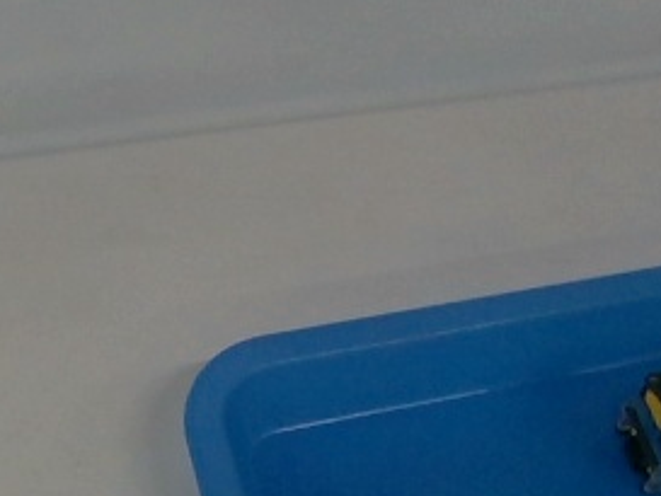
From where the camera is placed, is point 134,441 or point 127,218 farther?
point 127,218

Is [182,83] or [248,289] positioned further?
[182,83]

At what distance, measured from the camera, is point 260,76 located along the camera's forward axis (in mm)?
492

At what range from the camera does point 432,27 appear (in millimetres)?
513

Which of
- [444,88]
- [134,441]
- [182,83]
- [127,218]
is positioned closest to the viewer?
[134,441]

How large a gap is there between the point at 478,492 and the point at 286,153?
0.192 m

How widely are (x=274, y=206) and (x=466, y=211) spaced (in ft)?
0.286

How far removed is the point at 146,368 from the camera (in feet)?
1.214

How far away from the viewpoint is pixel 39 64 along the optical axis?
1.472 ft

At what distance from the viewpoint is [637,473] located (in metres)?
0.366

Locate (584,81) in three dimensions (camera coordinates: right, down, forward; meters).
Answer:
(0.134, -0.089, 0.550)

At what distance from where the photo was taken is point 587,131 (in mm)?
510

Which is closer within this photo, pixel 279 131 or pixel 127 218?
pixel 127 218

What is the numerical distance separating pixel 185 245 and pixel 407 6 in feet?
0.578

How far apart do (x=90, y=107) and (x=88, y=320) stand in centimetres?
13.1

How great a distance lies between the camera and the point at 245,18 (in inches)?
18.64

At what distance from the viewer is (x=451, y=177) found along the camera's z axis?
0.474 meters

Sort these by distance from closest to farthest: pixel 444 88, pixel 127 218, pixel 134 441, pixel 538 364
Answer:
pixel 134 441 → pixel 538 364 → pixel 127 218 → pixel 444 88

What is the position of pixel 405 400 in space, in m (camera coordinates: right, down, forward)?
(0.027, 0.057, 0.371)

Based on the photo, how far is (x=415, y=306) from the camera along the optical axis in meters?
0.412

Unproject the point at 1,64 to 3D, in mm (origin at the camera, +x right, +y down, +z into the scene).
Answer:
(-153, -86, 441)

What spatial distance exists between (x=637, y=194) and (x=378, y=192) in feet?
0.401

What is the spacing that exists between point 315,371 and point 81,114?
0.649 feet
